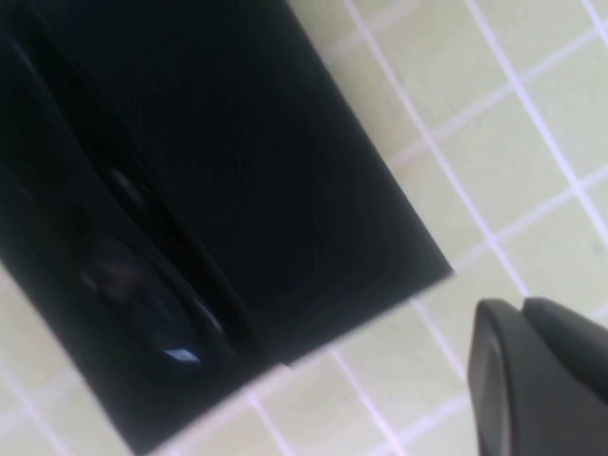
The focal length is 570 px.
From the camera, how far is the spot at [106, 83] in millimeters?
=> 186 millimetres
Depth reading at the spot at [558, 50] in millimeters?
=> 232 millimetres
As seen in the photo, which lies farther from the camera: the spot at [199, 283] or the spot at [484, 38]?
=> The spot at [484, 38]
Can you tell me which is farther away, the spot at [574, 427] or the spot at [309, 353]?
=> The spot at [309, 353]
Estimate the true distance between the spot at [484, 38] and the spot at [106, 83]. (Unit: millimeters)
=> 144 millimetres
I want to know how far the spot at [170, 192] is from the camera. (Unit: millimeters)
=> 189 millimetres
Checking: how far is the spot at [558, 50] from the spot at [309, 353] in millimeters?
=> 156 millimetres
